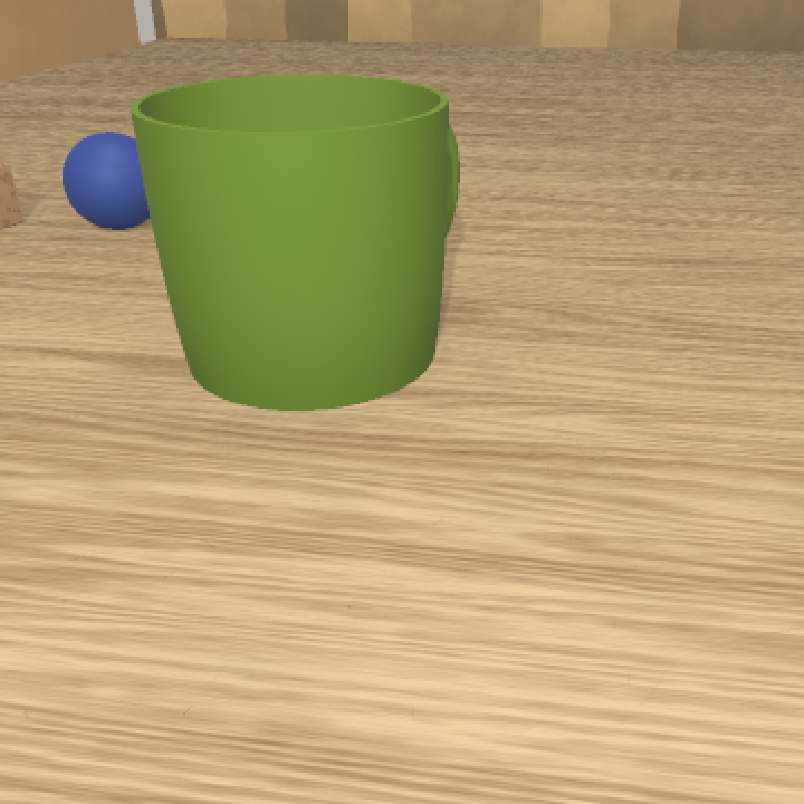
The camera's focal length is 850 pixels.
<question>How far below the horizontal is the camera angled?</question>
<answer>30 degrees</answer>
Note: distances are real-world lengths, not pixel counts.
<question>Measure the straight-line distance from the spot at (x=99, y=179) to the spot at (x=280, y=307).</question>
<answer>184 millimeters</answer>
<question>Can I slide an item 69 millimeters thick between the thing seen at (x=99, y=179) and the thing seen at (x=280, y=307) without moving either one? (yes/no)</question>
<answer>yes</answer>
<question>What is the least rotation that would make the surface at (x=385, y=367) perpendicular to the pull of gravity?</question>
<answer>83 degrees</answer>
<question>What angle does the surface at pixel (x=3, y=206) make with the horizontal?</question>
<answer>90 degrees</answer>
